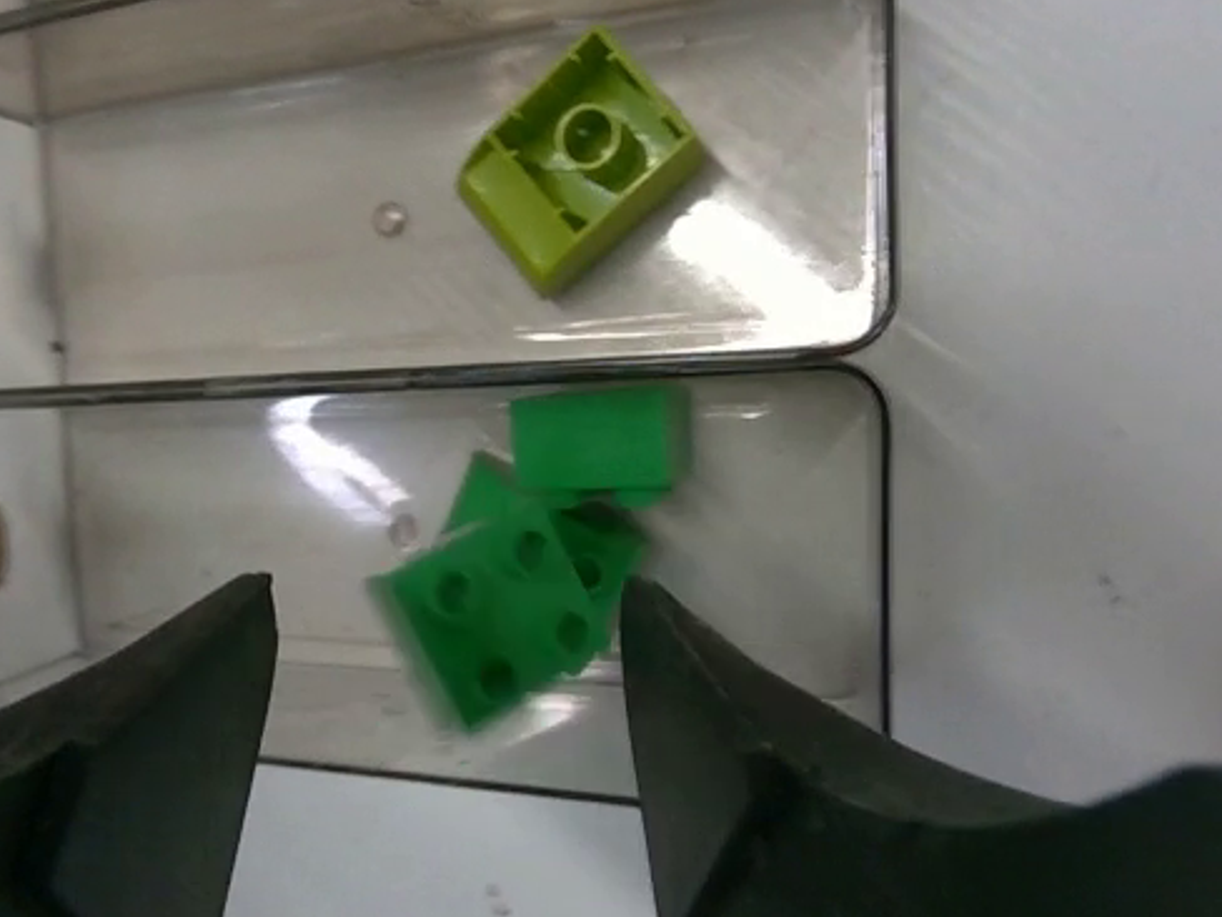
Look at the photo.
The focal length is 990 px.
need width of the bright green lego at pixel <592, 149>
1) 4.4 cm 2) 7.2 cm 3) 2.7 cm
1)

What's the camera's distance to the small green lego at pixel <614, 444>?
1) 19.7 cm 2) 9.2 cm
1)

